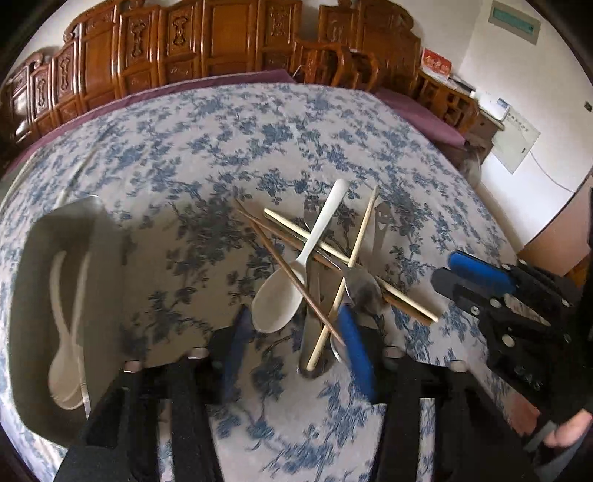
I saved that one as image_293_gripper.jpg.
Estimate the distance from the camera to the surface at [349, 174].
0.281 meters
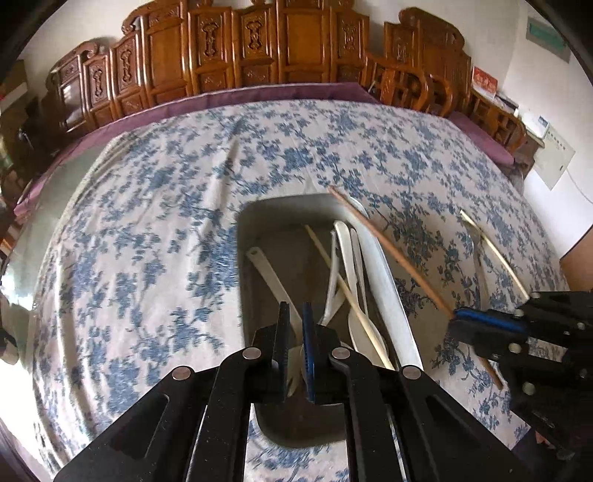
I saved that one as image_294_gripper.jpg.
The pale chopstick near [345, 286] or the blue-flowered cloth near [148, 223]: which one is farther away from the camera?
The blue-flowered cloth
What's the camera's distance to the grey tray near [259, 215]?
0.224 meters
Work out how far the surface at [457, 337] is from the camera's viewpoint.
0.113 meters
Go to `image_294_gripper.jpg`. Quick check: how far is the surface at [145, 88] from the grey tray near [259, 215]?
1.255 meters
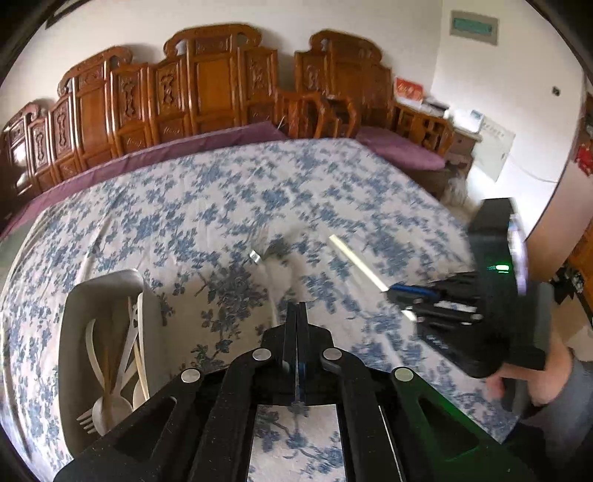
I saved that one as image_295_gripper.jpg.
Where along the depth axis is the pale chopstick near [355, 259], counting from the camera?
0.306 meters
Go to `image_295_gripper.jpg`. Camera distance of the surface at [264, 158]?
0.520 meters
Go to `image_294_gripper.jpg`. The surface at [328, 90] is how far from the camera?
0.862 meters
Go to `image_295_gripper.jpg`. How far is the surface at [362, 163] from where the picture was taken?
0.543 meters
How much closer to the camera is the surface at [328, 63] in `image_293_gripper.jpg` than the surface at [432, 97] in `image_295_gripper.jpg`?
0.761 meters
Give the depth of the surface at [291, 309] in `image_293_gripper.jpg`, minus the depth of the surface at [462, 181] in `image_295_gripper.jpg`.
-1.178 meters
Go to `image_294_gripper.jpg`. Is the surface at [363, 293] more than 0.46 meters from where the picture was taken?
No
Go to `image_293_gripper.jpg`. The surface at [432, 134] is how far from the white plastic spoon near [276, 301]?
1.003 meters
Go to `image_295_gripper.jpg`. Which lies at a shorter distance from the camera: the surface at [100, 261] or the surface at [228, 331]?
The surface at [228, 331]
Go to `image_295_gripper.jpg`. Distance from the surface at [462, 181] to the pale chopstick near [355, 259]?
1.677 meters
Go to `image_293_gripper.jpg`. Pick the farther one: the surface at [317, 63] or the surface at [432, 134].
The surface at [432, 134]
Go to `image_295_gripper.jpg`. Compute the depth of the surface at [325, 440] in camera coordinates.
0.152 meters
